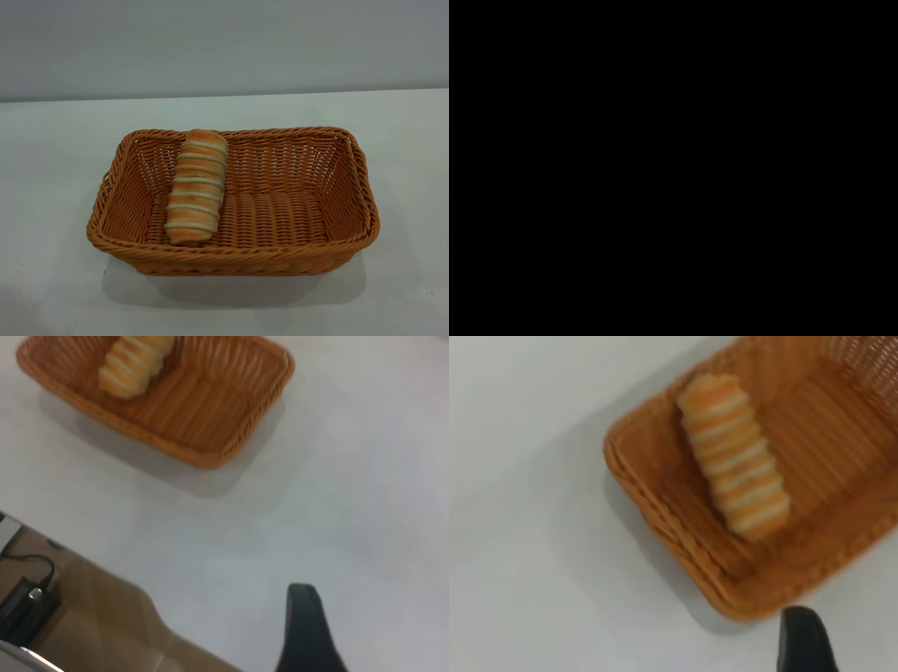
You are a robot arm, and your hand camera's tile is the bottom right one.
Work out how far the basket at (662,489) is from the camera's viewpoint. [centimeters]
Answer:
54.0
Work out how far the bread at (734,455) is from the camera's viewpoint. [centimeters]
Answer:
47.1
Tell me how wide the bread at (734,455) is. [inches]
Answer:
2.4
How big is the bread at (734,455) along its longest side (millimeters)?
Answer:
146
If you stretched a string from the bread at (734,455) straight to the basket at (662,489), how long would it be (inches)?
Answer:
3.8
